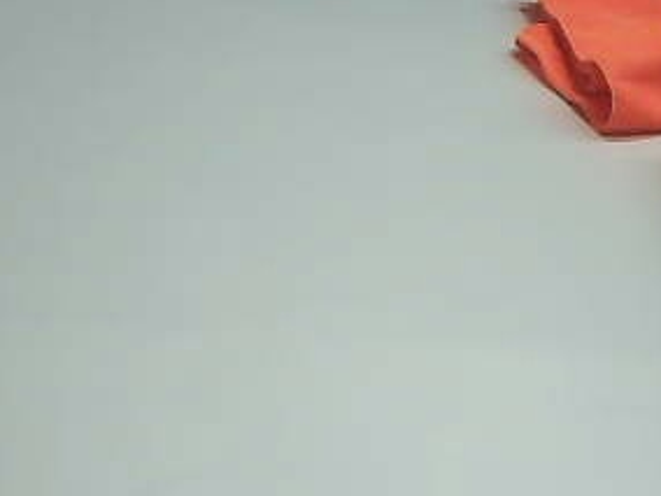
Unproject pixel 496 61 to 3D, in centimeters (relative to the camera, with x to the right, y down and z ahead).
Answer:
(8.3, -9.2, 53.2)

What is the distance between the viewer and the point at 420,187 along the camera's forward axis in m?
0.424

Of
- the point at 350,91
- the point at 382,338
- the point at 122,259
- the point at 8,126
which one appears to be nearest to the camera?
the point at 382,338

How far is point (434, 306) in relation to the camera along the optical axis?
1.166 feet

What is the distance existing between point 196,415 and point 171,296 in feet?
0.201

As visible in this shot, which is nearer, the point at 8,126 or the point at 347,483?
the point at 347,483

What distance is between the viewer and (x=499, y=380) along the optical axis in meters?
0.323

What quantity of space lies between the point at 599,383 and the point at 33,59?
1.052 ft

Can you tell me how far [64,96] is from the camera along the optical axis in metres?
0.481

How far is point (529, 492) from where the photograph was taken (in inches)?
11.15

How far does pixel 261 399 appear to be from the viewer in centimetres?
31.3

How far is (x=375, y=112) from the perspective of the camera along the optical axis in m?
0.480

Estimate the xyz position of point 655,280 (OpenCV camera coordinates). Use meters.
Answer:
(0.116, 0.012, 0.373)

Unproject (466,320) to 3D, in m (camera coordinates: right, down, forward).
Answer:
(0.045, 0.024, 0.349)

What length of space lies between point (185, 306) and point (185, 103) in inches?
6.08

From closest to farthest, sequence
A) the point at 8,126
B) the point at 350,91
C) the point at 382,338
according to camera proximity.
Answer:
the point at 382,338 < the point at 8,126 < the point at 350,91

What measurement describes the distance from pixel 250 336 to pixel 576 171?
0.173 metres

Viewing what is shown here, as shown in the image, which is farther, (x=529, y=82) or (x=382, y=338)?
(x=529, y=82)

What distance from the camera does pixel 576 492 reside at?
0.930 ft

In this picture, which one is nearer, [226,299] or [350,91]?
[226,299]

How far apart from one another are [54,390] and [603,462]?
16.2 cm

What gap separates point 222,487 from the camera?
0.282m

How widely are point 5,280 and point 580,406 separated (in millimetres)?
194
